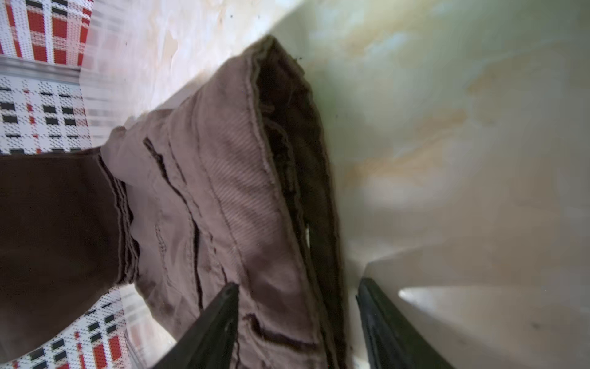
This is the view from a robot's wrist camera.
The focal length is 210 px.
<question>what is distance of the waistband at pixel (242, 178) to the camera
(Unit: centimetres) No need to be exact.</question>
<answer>about 9cm</answer>
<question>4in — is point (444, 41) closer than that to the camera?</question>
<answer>yes</answer>
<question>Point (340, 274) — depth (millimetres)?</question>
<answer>about 99mm</answer>
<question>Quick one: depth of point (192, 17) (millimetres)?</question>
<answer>about 167mm</answer>
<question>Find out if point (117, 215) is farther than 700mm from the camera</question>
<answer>no</answer>
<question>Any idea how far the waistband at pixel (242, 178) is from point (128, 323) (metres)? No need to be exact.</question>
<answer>about 0.72m</answer>
